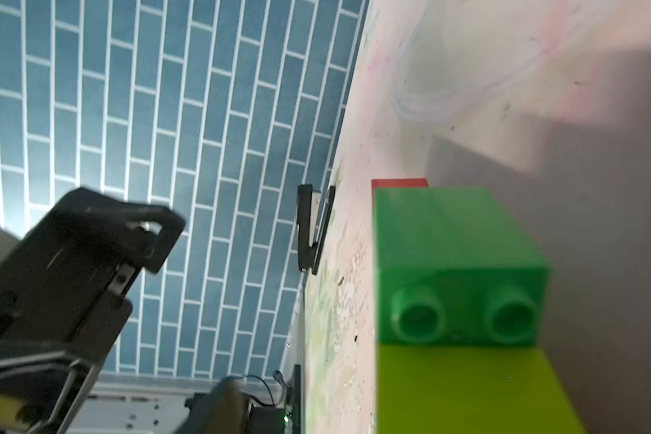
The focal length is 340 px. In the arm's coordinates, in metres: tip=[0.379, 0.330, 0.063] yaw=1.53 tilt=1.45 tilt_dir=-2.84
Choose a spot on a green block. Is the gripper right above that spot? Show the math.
Green block: at (506, 424)
Where the gripper would land: (518, 403)
Error right in the picture ≈ 0.051 m (measured in the arm's xy plane; from this camera angle, the point appears left of the landing spot)
Error up in the picture ≈ -0.017 m
Picture right, in the arm's axes = (cos(yaw), sin(yaw)) = (cos(1.53), sin(1.53)) = (0.041, 0.999)
Picture up, in the arm's axes = (-sin(yaw), cos(yaw)) = (-0.999, 0.041)
Move = error right × picture right + error up × picture up = 0.051 × (0.041, 0.999) + (-0.017) × (-0.999, 0.041) = (0.019, 0.050) m
Target = tip + move = (0.379, 0.330) + (0.019, 0.050) = (0.398, 0.380) m
Distance to move = √(0.019² + 0.050²) = 0.053 m
Lined up (within 0.02 m)? 0.053 ≥ 0.02, so no
